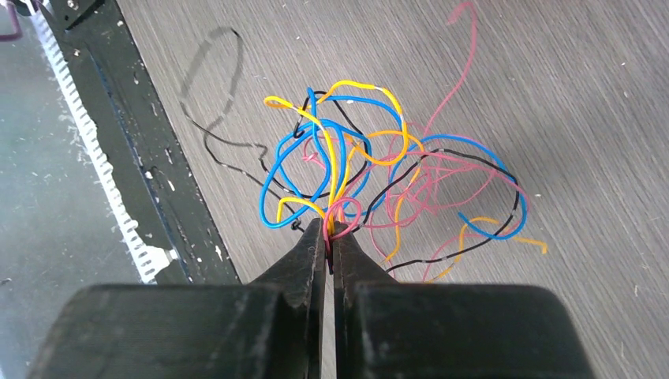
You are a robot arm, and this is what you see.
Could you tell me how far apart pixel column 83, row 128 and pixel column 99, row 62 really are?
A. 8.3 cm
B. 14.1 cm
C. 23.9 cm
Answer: A. 8.3 cm
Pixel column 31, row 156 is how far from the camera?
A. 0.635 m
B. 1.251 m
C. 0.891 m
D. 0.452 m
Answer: D. 0.452 m
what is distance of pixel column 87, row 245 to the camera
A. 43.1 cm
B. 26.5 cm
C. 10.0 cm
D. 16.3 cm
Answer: A. 43.1 cm
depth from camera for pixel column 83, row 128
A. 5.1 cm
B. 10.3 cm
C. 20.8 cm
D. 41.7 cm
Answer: D. 41.7 cm
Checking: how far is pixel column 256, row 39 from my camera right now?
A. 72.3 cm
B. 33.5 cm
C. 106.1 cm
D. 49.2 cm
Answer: B. 33.5 cm
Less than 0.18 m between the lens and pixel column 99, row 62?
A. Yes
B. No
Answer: B. No
